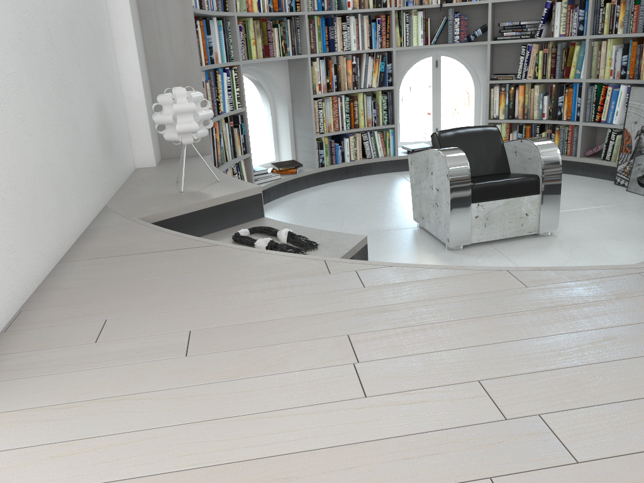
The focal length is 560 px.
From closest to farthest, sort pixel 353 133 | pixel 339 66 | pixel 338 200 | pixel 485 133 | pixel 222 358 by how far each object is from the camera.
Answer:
pixel 222 358 < pixel 485 133 < pixel 338 200 < pixel 339 66 < pixel 353 133

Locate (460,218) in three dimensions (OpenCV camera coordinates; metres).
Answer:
(0.91, -0.04, 3.66)

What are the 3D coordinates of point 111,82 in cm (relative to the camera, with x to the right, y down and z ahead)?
(-121, -81, 320)

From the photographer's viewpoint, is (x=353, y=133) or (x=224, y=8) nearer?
(x=224, y=8)

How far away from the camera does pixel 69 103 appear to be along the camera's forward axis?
2.38 m

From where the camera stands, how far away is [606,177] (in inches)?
203

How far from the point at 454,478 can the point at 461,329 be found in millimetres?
503

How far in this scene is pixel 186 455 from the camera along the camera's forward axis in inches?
40.4

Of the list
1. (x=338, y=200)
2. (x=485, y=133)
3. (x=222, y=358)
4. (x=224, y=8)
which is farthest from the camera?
(x=338, y=200)

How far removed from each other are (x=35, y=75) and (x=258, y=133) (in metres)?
25.1

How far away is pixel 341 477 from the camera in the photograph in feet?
3.11

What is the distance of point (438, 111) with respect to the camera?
246 inches

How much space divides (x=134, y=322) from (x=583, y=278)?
4.22 ft

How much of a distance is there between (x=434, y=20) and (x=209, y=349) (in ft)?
17.3

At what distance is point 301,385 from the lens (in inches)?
47.6

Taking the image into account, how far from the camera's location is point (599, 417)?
1047 millimetres

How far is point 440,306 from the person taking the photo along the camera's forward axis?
1.51 meters

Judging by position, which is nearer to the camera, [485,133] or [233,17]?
[485,133]

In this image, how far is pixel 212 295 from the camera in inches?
66.0

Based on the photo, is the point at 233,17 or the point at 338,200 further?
the point at 338,200

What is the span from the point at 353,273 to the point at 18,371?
3.13 feet

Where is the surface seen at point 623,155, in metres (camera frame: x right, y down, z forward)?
(2.64, -0.61, 4.87)

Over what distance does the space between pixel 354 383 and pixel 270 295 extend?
52cm
